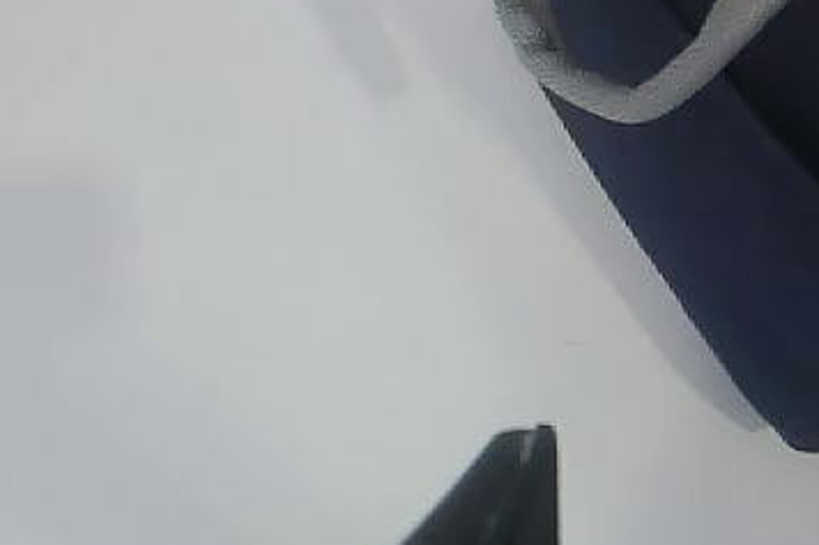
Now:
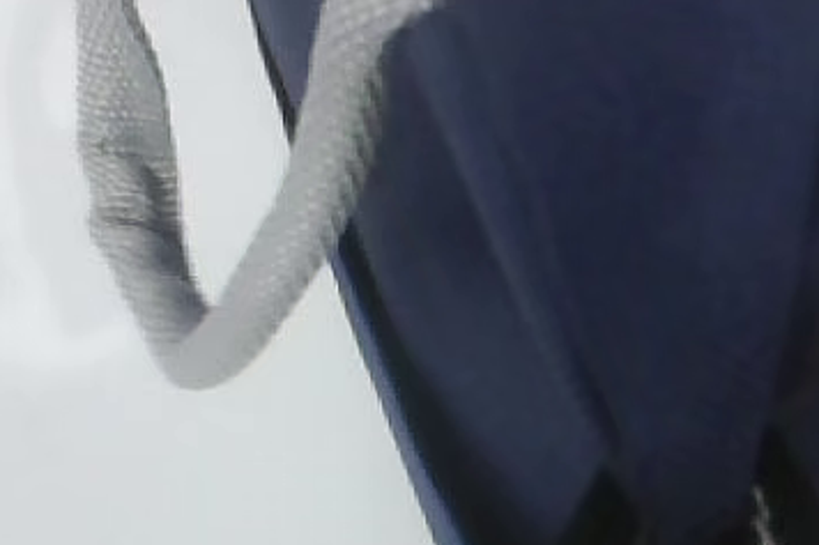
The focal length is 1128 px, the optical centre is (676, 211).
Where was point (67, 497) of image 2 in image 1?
[245, 149]
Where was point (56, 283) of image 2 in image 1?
[241, 5]
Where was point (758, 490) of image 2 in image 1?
on the gripper
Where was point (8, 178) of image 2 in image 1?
out of view
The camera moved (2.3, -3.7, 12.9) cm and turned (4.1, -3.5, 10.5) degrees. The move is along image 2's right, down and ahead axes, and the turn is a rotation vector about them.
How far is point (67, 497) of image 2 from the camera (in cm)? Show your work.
Same point in image 1: (245, 149)
Lens distortion: small
Without the rotation = (245, 149) rotated by (-4.1, 3.5, -10.5) degrees = (325, 302)
Shift in x = 325 - 67 = 258 px
Pixels from centre = 325 - 676 = -351 px
Depth = (focal length * move right - pixels from centre * move ahead) / shift = (1128 * 2.3 - (-351) * 12.9) / 258 = (2594.4 - (-4527.9)) / 258 = 7122.3 / 258 = 27.6 cm
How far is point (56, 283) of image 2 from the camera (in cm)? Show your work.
Same point in image 1: (241, 5)
Lens distortion: small
Without the rotation = (241, 5) rotated by (-4.1, 3.5, -10.5) degrees = (299, 164)
Shift in x = 299 - 56 = 243 px
Pixels from centre = 299 - 676 = -377 px
Depth = (focal length * move right - pixels from centre * move ahead) / shift = (1128 * 2.3 - (-377) * 12.9) / 243 = (2594.4 - (-4863.3)) / 243 = 7457.7 / 243 = 30.7 cm
